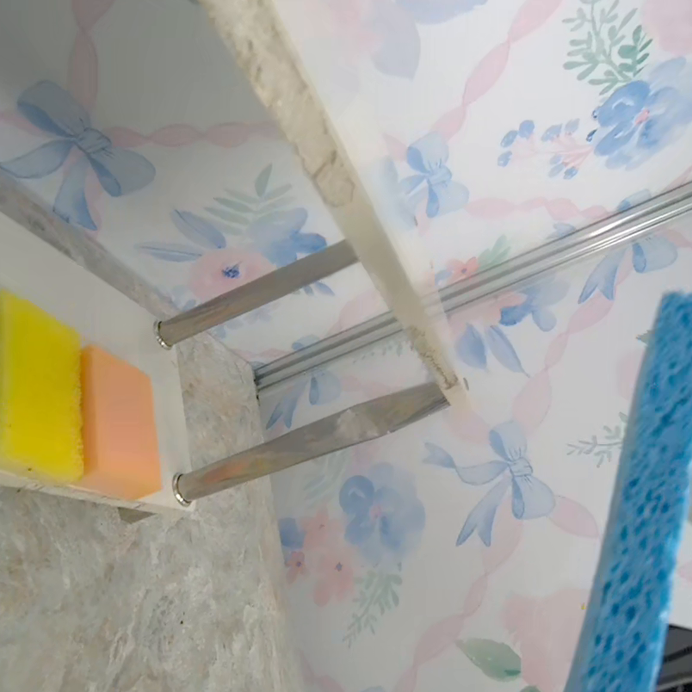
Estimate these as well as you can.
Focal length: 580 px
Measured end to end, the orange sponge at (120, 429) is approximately 10.4 cm.
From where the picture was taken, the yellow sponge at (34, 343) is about 40.3 cm away.
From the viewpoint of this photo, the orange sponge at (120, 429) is 44.5 cm away.
